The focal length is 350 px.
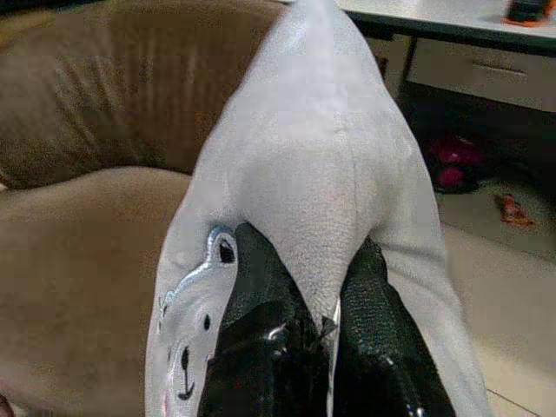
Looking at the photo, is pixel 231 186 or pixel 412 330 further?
pixel 231 186

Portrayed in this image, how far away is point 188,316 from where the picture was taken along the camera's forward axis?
0.124 m

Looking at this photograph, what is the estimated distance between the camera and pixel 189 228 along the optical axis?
0.137 m

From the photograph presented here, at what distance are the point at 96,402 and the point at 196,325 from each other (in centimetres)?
44.6

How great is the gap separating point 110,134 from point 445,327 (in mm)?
838

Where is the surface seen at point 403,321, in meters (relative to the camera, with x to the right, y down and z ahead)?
(0.021, 0.020, 0.059)

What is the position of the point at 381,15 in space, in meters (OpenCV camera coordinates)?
(0.195, -0.353, 0.654)

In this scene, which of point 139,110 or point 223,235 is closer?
point 223,235

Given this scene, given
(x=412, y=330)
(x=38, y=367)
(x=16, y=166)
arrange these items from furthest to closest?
1. (x=16, y=166)
2. (x=38, y=367)
3. (x=412, y=330)

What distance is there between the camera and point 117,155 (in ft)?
2.736

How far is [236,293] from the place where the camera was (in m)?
0.064

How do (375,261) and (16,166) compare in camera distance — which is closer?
(375,261)

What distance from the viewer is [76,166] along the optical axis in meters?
0.809

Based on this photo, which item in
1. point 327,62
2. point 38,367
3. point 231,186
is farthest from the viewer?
point 38,367

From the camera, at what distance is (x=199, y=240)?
0.129 meters

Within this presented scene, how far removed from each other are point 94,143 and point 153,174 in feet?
0.481

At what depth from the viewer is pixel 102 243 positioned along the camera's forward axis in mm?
615

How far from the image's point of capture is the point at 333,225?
0.064 meters

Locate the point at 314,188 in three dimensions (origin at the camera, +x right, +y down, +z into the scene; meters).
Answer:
(0.007, -0.003, 0.069)

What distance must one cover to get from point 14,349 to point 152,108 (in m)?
0.504

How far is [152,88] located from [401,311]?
31.32 inches

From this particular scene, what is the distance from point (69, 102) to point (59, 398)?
0.578 m

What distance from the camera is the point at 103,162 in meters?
0.834
